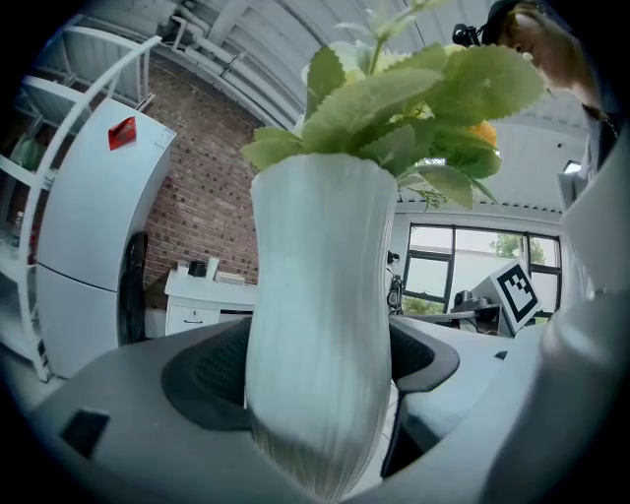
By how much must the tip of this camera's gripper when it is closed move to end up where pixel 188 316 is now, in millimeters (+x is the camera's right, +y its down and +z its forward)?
(-773, 343, 577)

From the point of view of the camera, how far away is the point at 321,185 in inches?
2.64

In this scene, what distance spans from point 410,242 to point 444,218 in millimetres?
856

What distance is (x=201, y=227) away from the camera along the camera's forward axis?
1.131 m

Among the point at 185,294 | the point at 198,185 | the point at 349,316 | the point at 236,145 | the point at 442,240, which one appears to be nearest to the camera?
the point at 349,316

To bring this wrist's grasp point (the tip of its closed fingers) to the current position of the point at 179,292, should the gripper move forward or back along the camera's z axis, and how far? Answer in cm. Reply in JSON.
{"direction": "forward", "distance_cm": 54.5}

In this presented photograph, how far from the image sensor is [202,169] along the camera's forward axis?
104.9 centimetres

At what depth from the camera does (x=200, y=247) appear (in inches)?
44.97

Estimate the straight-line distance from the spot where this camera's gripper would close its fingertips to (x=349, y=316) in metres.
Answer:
0.051

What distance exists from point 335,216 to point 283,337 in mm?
63

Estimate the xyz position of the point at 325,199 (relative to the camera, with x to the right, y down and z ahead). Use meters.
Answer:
(0.004, -0.024, 0.067)

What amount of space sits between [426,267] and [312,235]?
130.18 inches

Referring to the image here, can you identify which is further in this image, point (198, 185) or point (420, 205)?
point (420, 205)

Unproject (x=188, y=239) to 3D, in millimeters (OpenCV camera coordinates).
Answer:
(-1108, -94, 1058)

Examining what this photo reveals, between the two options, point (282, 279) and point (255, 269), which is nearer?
point (282, 279)

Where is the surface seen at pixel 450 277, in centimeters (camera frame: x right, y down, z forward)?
(251.3, 50.0, 221.5)

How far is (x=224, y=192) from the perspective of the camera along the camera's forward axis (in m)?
1.247

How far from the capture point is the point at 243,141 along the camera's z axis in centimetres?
127.7

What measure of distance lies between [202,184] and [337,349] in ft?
5.184

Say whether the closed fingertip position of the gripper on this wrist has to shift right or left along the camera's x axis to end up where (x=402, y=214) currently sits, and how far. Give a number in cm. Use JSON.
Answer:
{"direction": "right", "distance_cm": 176.5}

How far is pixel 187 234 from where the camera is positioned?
104.6cm

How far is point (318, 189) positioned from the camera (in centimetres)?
6.7

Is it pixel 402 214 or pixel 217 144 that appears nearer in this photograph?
pixel 217 144

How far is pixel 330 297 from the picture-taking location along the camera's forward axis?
65mm

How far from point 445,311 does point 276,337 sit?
132.40 inches

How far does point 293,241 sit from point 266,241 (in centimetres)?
1.9

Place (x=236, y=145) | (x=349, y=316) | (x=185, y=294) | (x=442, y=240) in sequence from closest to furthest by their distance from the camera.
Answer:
(x=349, y=316) → (x=185, y=294) → (x=236, y=145) → (x=442, y=240)
